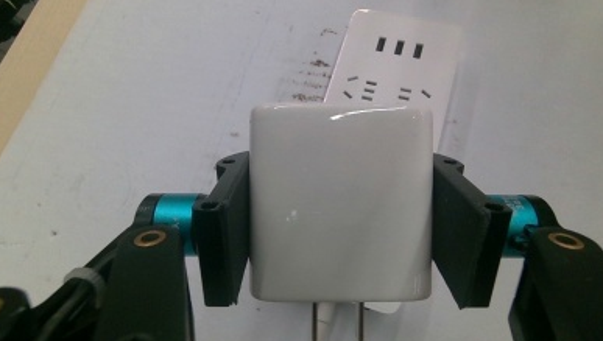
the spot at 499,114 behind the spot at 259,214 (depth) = 0.167 m
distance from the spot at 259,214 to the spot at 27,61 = 0.394 m
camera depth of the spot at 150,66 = 0.321 m
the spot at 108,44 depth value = 0.337 m
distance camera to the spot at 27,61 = 0.349 m
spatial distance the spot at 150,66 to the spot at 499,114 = 0.307 m
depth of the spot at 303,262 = 0.088 m
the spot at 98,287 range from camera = 0.067 m
